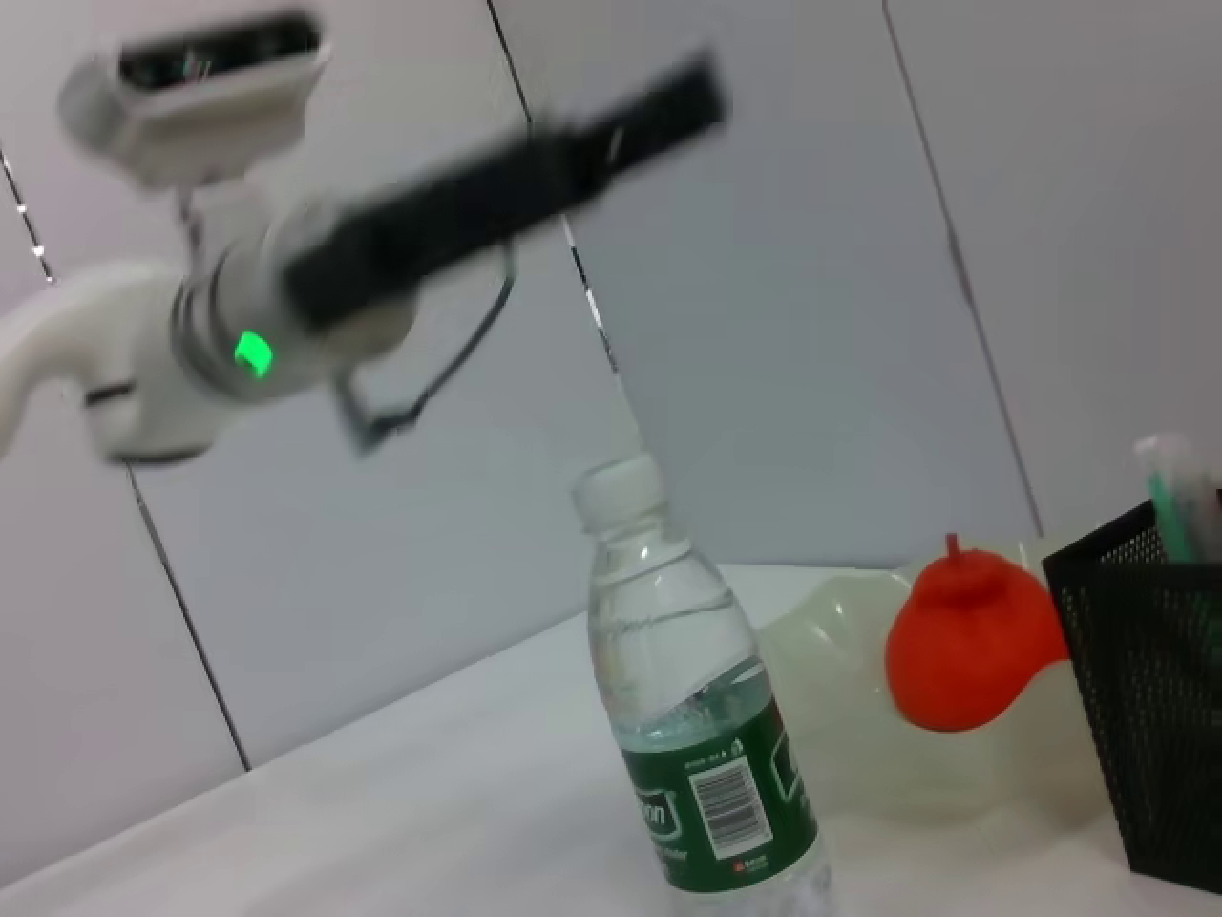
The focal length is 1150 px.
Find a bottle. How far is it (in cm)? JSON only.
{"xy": [684, 688], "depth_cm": 39.3}
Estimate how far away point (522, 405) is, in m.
0.979
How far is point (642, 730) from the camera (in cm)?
39.8
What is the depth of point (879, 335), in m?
0.753
